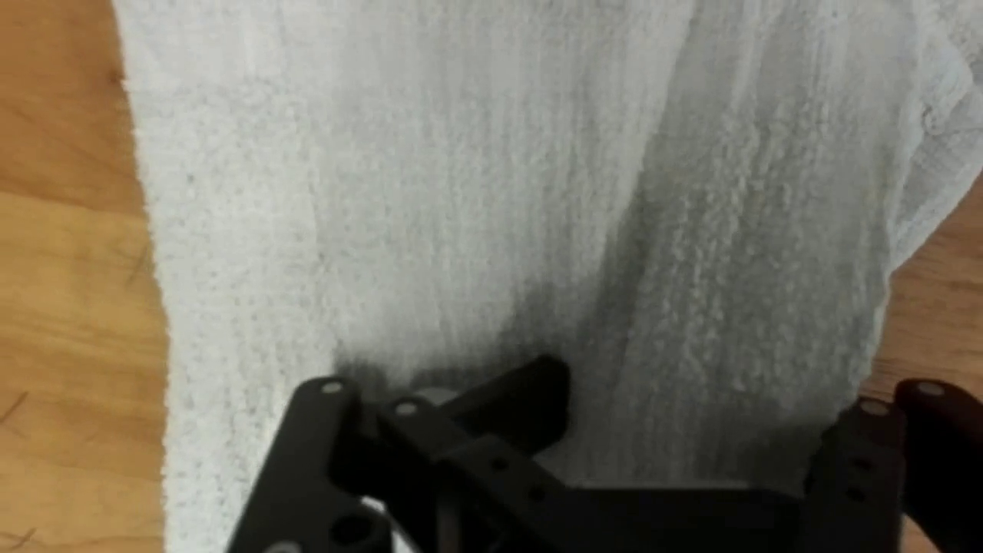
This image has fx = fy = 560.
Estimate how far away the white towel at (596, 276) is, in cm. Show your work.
Real size ≈ 17.5 cm
Endpoints: (157, 276), (887, 276)
Size in the image = 887 - 157 = 730 px
Distance from the camera = focal length * real size / size in the image = 560 * 17.5 / 730 = 13.4 cm
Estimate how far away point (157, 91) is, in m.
0.13
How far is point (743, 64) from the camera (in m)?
0.13
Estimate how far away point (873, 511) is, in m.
0.08
